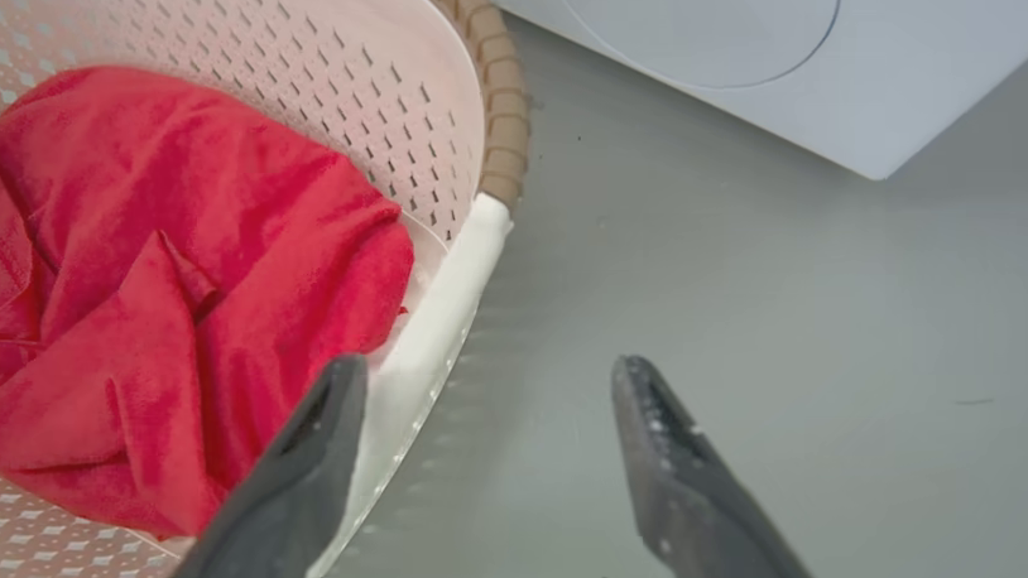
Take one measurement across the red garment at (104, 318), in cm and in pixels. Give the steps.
Real span ≈ 20.6 cm
Edges: (20, 484), (220, 93)
Apparent span = √((220 − 20)² + (484 − 93)²) = 439 px
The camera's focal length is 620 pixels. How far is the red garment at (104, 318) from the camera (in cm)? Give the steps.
Distance from the camera = focal length × real span ÷ apparent span = 620 × 20.6 ÷ 439 = 29.1 cm
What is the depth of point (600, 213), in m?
0.348
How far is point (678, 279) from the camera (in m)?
0.337
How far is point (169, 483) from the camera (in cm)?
24.1
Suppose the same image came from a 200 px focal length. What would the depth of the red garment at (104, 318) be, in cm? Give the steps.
Distance from the camera = focal length × real span ÷ apparent span = 200 × 20.6 ÷ 439 = 9.4 cm
